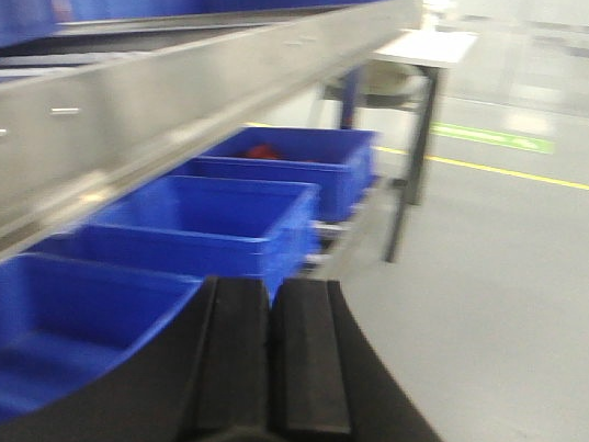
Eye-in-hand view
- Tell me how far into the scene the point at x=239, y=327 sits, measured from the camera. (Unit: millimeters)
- 99 millimeters
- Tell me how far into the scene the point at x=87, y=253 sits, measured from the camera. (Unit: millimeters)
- 1014 millimeters
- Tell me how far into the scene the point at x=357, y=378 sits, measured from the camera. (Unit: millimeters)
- 88 millimeters
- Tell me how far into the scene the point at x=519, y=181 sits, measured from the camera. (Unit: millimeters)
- 3008 millimeters
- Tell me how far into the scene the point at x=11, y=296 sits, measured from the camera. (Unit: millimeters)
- 954 millimeters
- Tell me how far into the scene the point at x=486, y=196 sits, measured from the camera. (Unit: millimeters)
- 2793 millimeters
